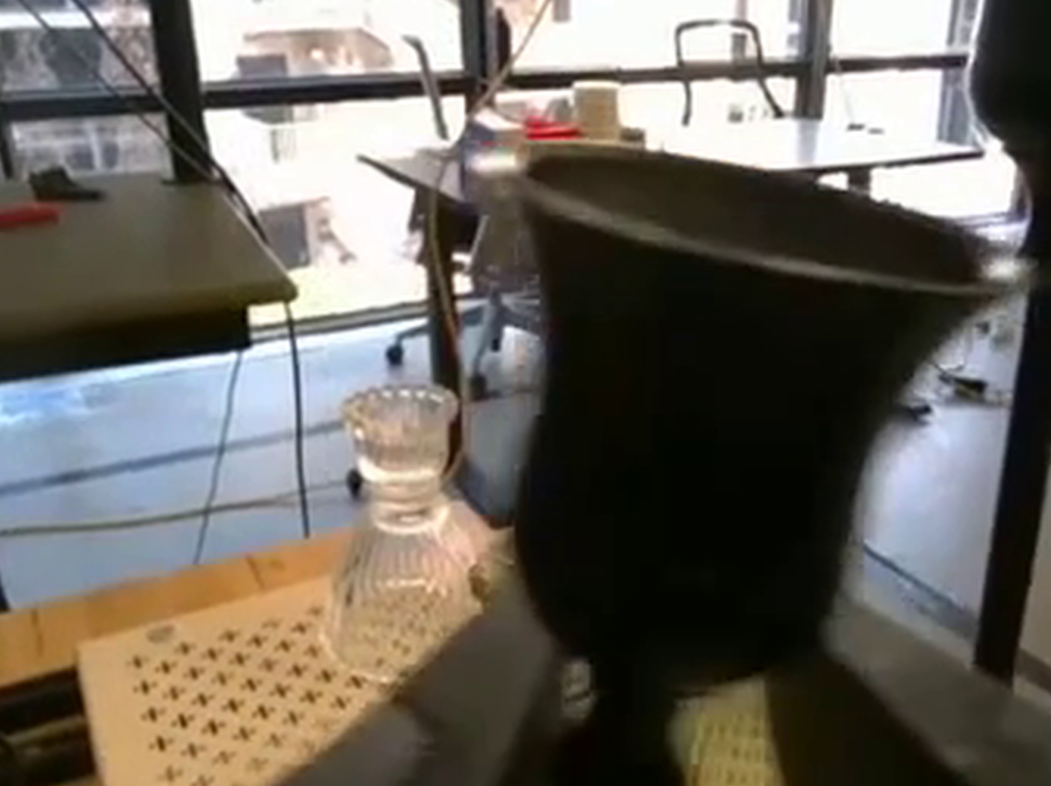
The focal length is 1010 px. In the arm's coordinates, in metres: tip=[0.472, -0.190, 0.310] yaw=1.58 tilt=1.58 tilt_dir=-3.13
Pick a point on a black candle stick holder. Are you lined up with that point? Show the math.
Black candle stick holder: at (728, 400)
Where the gripper would land if it went straight down: below the image
Offset right in the image ~ 0.000 m
Offset up in the image ~ -0.029 m, after correcting for the viewing angle (in raw pixels, the point is above the landing spot)
Image right, in the arm's axes = (cos(yaw), sin(yaw)) = (cos(1.58), sin(1.58)) = (-0.009, 1.000)
Image up, in the arm's axes = (-sin(yaw), cos(yaw)) = (-1.000, -0.009)
Move = offset right * image right + offset up * image up = 0.000 * (-0.009, 1.000) + (-0.029) * (-1.000, -0.009) = (0.029, 0.000) m
Target = tip + move = (0.472, -0.190) + (0.029, 0.000) = (0.501, -0.190) m
Distance to move = sqrt(0.029**2 + 0.000**2) = 0.029 m
Lined up (within 0.02 m)? 0.029 >= 0.02, so no
